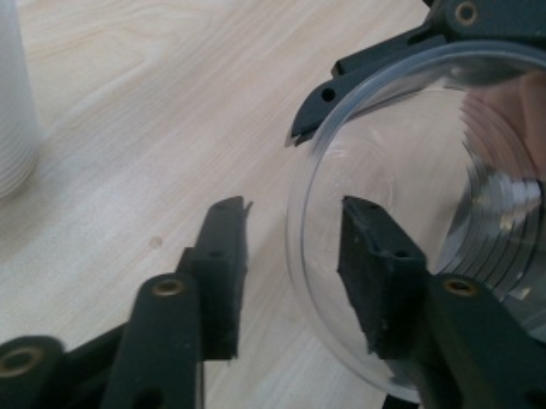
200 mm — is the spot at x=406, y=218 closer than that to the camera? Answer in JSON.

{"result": false}

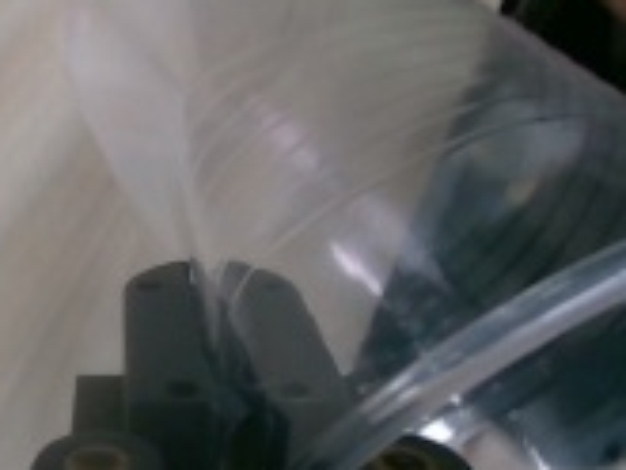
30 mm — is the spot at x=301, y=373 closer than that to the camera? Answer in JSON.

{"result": false}

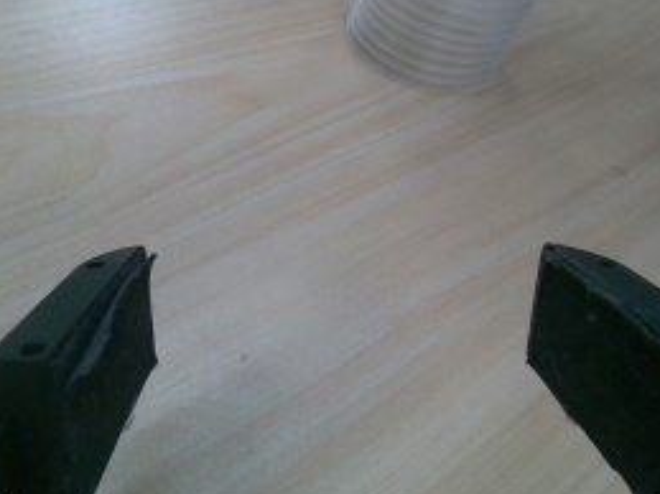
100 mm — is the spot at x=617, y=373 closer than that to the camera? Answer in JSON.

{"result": true}

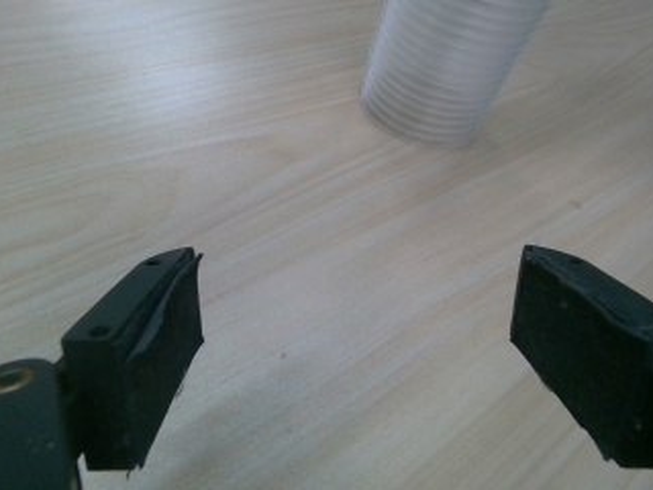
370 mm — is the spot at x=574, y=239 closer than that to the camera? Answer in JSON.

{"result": true}

